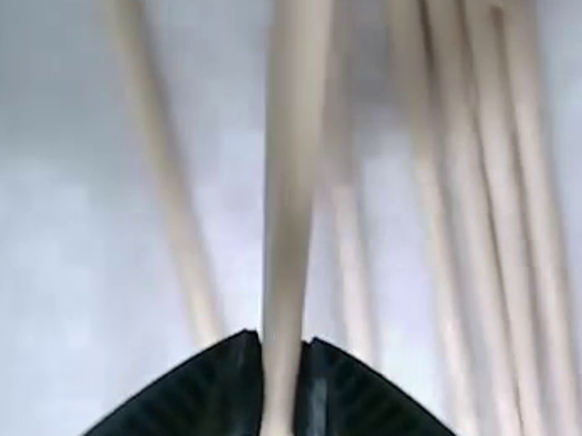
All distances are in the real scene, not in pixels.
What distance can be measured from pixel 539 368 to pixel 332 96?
0.089 meters

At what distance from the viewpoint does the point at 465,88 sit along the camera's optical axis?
164mm

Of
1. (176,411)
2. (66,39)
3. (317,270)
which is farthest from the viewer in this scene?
(317,270)

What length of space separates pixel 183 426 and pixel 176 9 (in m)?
0.085

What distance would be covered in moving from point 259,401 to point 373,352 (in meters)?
0.060

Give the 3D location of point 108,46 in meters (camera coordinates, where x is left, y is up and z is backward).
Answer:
(0.037, 0.034, -0.155)

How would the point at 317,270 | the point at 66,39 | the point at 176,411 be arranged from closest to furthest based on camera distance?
the point at 176,411
the point at 66,39
the point at 317,270

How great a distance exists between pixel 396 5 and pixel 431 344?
83 mm

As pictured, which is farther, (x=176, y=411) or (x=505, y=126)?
(x=505, y=126)

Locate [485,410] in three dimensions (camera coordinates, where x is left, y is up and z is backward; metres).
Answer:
(-0.051, -0.051, -0.199)

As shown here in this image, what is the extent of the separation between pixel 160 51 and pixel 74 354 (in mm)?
75

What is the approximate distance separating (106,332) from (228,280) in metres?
0.032

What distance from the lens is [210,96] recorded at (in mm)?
162

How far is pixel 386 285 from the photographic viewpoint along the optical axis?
7.23 inches

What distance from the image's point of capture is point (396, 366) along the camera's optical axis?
0.632ft

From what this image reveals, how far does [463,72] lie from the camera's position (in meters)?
0.163

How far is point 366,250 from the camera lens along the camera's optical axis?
180 millimetres

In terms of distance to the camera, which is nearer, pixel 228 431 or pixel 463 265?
pixel 228 431

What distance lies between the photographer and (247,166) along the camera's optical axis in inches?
6.65

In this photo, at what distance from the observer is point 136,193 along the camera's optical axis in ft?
0.548

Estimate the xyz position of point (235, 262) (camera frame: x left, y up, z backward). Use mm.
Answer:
(13, -10, -178)

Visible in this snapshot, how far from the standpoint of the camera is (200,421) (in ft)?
0.367
